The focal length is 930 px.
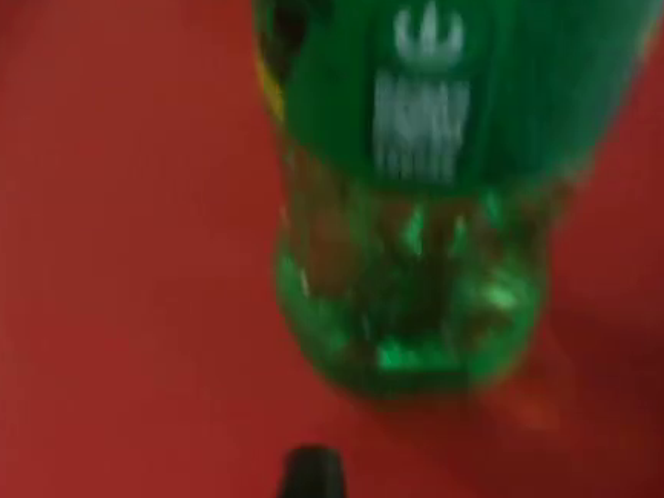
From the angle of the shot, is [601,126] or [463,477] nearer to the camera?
[601,126]

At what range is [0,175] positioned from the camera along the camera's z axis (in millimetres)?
262

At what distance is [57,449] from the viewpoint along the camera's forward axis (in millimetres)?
218

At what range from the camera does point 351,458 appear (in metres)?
0.217

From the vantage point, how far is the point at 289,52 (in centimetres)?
13.4

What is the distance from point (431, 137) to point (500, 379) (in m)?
0.108

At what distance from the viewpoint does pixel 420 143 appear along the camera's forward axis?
0.136 metres

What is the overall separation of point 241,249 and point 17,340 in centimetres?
6.2

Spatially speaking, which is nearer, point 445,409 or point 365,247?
point 365,247

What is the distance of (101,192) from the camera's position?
0.259 meters

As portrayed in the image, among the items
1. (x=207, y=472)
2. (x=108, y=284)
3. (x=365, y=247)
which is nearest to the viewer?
(x=365, y=247)

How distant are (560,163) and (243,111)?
0.147m

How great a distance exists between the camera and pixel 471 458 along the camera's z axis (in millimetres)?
217

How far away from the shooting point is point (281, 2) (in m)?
0.126

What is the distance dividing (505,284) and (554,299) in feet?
0.195

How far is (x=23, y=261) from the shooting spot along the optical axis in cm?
24.6

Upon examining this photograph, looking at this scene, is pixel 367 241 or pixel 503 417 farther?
pixel 503 417

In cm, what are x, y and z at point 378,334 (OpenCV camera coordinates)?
(1.0, 1.8, 19.8)

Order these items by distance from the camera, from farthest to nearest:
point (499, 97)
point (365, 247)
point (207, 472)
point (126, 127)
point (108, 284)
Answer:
point (126, 127) > point (108, 284) > point (207, 472) > point (365, 247) > point (499, 97)

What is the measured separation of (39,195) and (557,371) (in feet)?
0.479

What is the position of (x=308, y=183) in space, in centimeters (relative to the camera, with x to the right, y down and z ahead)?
(-0.4, -1.2, 16.2)

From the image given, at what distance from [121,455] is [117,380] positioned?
0.064 ft

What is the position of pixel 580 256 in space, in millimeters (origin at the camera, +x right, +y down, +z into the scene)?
(64, 2, 247)
